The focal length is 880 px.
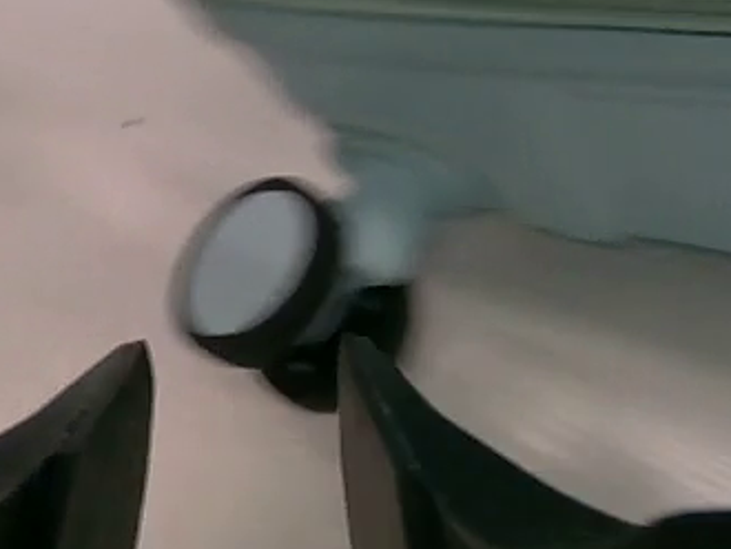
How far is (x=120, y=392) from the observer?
0.381 feet

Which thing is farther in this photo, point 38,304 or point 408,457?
point 38,304

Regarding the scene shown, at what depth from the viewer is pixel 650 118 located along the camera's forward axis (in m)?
0.165

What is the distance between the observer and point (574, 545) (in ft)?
0.216

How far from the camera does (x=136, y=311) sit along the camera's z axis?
0.316m

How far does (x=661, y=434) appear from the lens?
0.219 meters

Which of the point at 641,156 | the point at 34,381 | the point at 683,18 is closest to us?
the point at 683,18

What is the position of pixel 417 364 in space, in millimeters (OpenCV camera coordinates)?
(14, 26, 257)

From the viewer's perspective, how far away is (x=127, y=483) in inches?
4.68

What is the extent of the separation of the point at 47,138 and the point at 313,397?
224 mm

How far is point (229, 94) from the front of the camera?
34.8 cm

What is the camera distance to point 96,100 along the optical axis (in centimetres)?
38.7

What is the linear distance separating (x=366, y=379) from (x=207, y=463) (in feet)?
0.536

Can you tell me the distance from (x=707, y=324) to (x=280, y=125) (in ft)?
0.551

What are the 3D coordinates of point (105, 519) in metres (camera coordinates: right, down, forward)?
(-0.032, 0.030, 0.105)

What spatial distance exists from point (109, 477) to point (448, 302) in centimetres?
16.6

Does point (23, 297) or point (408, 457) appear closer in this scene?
point (408, 457)

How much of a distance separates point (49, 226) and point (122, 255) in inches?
2.00

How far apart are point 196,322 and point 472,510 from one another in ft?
0.505

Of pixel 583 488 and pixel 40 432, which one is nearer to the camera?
pixel 40 432

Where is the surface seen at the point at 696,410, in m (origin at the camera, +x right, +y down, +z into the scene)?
(0.079, 0.032, 0.218)

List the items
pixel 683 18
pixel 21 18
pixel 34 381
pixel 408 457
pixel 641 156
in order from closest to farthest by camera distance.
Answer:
pixel 408 457 < pixel 683 18 < pixel 641 156 < pixel 34 381 < pixel 21 18

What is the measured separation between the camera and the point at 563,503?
0.082 m
